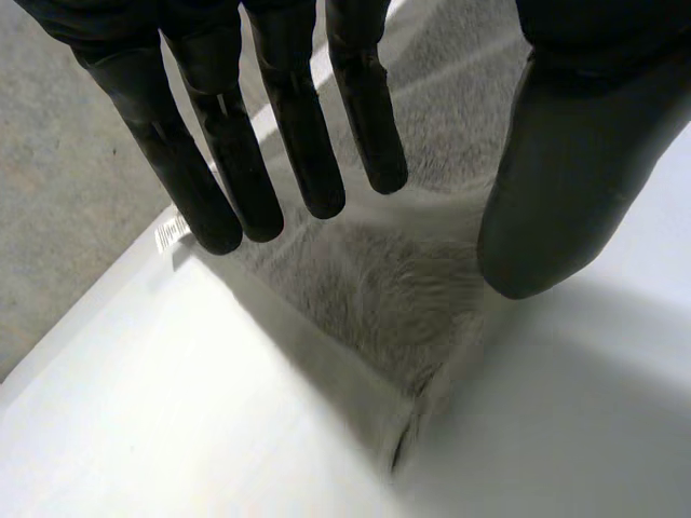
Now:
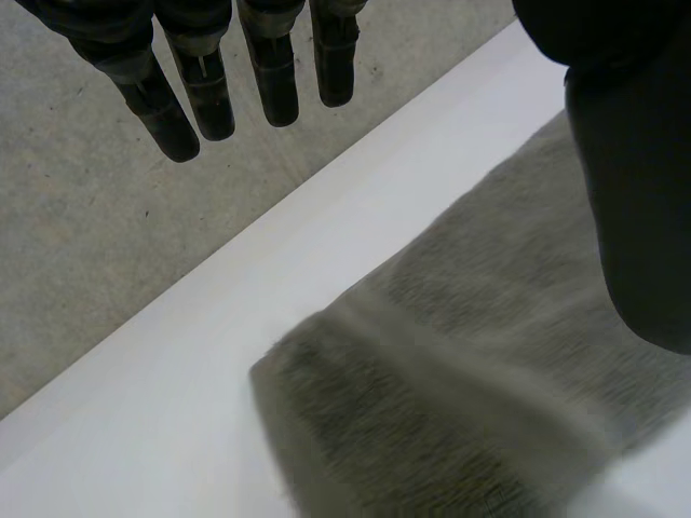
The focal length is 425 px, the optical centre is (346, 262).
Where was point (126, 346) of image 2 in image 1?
[117, 276]
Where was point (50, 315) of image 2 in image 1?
[41, 261]
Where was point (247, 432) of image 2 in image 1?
[218, 294]
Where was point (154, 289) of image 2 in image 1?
[137, 226]
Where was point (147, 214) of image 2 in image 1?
[115, 151]
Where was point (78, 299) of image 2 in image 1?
[65, 243]
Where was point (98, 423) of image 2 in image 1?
[97, 334]
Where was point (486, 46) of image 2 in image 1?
out of view
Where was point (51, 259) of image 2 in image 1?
[29, 206]
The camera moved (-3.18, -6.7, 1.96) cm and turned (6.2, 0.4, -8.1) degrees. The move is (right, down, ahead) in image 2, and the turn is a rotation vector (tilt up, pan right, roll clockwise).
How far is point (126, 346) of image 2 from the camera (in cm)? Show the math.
Same point in image 1: (117, 276)
Lens distortion: small
With the camera's turn undone = (117, 276) rotated by (-6.2, -0.4, 8.1) degrees = (109, 289)
Shift in y = 289 - 346 = -57 px
Pixels from centre = 289 - 262 = 27 px
Depth = (focal length * move down - pixels from centre * move ahead) / shift = (425 * (-6.7) - 27 * 1.96) / (-57) = (-2847.5 - 52.92) / (-57) = -2900.42 / (-57) = 50.9 cm
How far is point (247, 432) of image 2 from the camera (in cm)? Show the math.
Same point in image 1: (218, 294)
Lens distortion: small
With the camera's turn undone = (218, 294) rotated by (-6.2, -0.4, 8.1) degrees = (207, 322)
Shift in y = 322 - 432 = -110 px
Pixels from centre = 322 - 262 = 60 px
Depth = (focal length * move down - pixels from centre * move ahead) / shift = (425 * (-6.7) - 60 * 1.96) / (-110) = (-2847.5 - 117.6) / (-110) = -2965.1 / (-110) = 27.0 cm
